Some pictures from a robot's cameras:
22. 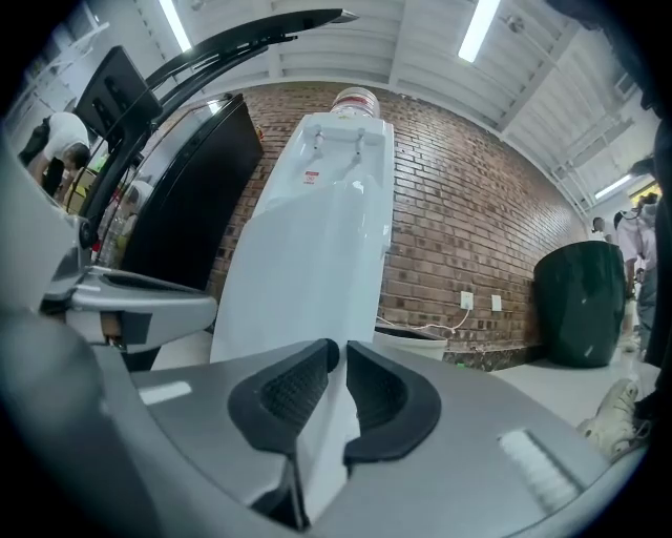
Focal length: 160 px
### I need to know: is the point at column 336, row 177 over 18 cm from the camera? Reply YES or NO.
YES

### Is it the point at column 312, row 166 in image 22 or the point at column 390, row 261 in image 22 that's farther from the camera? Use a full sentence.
Depth comparison of the point at column 312, row 166 in image 22 and the point at column 390, row 261 in image 22: the farther is the point at column 390, row 261 in image 22.

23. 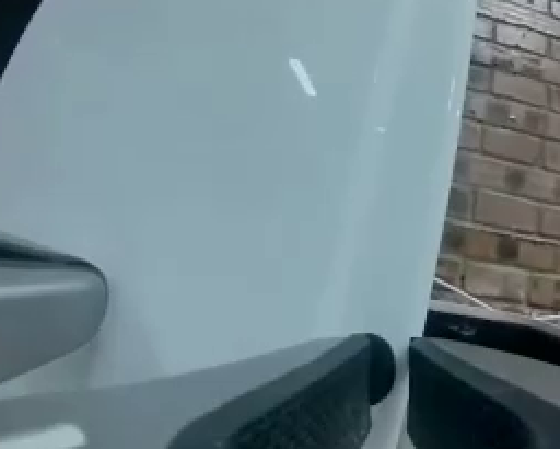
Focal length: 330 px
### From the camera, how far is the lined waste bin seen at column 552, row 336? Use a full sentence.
Along the camera's viewing axis, the lined waste bin seen at column 552, row 336 is 26.0 cm out.

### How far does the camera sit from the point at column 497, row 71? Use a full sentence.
The point at column 497, row 71 lies at roughly 47.2 cm from the camera.

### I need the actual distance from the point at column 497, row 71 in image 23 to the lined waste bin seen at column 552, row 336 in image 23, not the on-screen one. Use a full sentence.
The point at column 497, row 71 in image 23 and the lined waste bin seen at column 552, row 336 in image 23 sit about 47.7 cm from each other.

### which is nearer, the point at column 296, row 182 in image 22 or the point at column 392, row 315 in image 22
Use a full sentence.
Of the point at column 296, row 182 in image 22 and the point at column 392, row 315 in image 22, the one in front from the camera's view is the point at column 296, row 182 in image 22.

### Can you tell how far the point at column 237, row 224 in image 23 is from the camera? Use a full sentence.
In camera coordinates, the point at column 237, row 224 in image 23 has a depth of 14.0 cm.

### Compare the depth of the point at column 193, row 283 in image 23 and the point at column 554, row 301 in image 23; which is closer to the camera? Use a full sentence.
Comparing how far the point at column 193, row 283 in image 23 and the point at column 554, row 301 in image 23 are from the camera, the nearer is the point at column 193, row 283 in image 23.

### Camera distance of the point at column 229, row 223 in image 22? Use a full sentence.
The picture puts the point at column 229, row 223 in image 22 at a depth of 70.6 cm.

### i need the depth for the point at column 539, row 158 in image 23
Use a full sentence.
The z-distance from the camera to the point at column 539, row 158 in image 23 is 44.5 cm.

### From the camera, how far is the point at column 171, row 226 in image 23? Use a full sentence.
The point at column 171, row 226 in image 23 has a depth from the camera of 14.8 cm.

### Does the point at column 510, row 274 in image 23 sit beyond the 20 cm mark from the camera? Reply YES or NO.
YES

